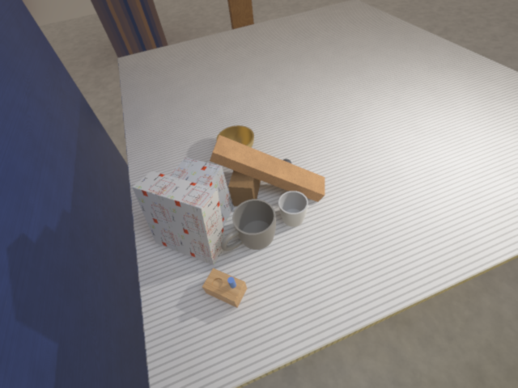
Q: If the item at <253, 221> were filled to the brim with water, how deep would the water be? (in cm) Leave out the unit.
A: 6.0
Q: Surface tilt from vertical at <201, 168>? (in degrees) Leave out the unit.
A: 90
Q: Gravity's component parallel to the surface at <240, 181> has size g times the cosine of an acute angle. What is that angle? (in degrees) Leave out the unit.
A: 90
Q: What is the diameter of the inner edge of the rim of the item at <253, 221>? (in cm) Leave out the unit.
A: 7.0
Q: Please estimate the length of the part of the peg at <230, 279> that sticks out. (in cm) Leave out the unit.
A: 2.2
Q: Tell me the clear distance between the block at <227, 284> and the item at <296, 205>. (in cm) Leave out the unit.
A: 13.9
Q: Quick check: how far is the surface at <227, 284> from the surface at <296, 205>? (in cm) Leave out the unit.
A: 20.6
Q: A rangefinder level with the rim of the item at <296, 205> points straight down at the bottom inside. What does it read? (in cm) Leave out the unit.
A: 4.7
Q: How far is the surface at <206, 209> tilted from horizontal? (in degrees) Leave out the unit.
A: 89
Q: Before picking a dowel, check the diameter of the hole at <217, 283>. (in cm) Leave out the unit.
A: 1.8
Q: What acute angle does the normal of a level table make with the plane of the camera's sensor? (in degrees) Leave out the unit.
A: 50
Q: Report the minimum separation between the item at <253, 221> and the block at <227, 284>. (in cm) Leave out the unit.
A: 3.5
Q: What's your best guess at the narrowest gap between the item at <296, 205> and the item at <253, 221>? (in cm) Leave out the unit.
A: 1.4
